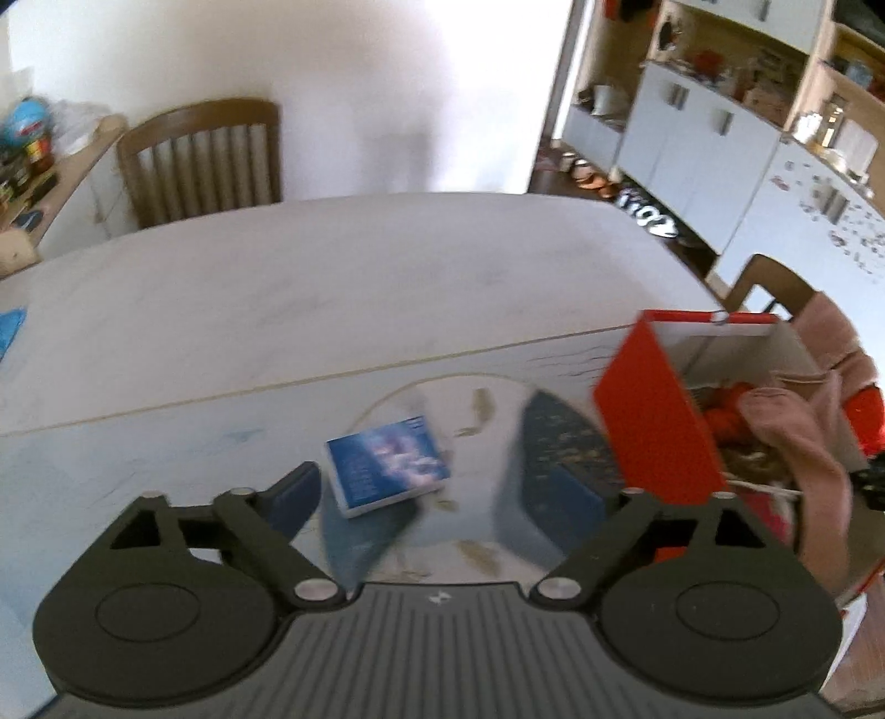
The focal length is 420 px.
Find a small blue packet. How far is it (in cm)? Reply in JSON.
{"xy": [388, 465], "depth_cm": 27.0}
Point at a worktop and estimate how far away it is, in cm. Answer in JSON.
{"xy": [332, 288], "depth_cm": 41.2}
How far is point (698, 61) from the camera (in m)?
1.605
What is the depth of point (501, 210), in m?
0.552
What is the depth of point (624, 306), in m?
0.455
